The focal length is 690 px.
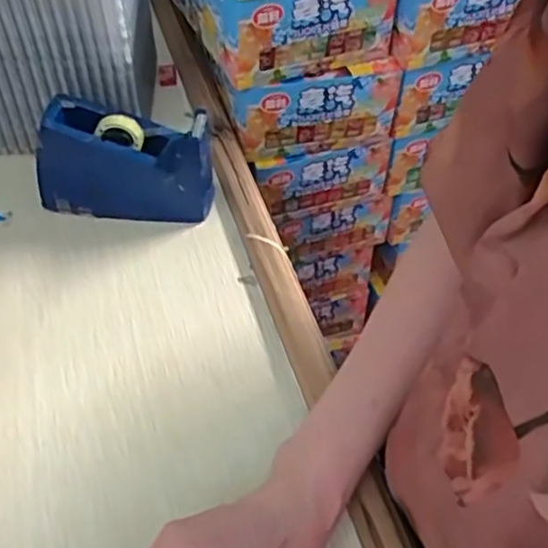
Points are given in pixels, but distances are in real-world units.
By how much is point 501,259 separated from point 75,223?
37.8 centimetres

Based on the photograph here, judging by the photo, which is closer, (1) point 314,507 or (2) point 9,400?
(1) point 314,507

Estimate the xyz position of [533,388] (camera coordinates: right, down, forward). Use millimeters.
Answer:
(88, 38, 238)

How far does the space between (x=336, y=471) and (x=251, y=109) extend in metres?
0.332

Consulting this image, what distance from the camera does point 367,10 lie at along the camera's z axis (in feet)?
1.857

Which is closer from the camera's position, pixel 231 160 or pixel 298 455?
pixel 298 455

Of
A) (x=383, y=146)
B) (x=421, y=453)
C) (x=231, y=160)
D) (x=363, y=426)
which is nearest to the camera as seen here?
(x=421, y=453)

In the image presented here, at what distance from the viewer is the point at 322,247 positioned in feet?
2.585

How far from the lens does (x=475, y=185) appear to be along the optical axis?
32.7 centimetres

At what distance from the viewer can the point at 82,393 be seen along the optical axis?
0.470 meters

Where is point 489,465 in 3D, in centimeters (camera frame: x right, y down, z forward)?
(8.0, 7.0, 26.3)

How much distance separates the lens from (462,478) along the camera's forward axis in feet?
0.926

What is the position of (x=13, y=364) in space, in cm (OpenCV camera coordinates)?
(-18.1, 6.1, 49.1)

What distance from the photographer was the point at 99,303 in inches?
20.39

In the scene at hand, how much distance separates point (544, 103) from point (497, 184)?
2.98 inches

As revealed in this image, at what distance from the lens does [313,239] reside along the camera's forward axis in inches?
30.36

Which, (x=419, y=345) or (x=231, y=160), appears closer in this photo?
(x=419, y=345)

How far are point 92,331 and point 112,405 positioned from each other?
0.063 meters

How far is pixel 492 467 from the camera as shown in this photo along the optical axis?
0.261m

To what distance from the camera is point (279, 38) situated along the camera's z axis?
1.803ft

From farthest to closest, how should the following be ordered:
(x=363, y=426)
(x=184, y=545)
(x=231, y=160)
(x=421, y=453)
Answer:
1. (x=231, y=160)
2. (x=363, y=426)
3. (x=184, y=545)
4. (x=421, y=453)

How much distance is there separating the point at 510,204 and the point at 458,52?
13.62 inches

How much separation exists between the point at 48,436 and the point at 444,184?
0.291 meters
